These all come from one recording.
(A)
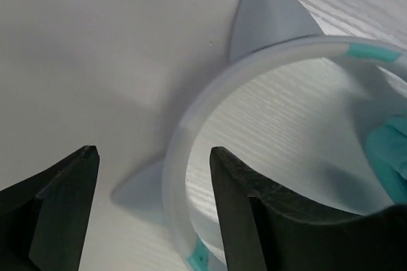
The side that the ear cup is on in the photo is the right.
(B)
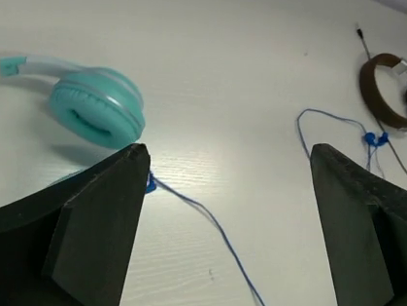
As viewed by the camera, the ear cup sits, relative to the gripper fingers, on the left.
